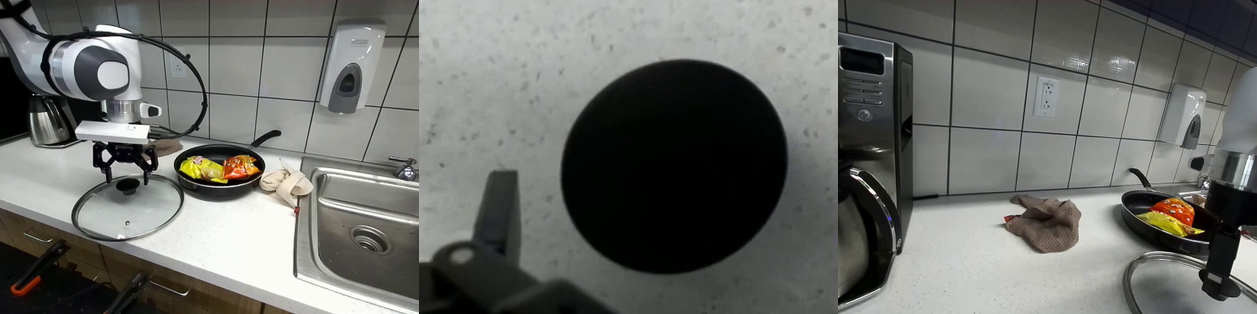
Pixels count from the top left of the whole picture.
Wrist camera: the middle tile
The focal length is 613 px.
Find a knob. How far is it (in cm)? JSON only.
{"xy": [673, 167], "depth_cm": 15.1}
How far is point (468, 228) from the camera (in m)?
0.23
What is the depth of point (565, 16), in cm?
20.6
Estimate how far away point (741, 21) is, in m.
0.21
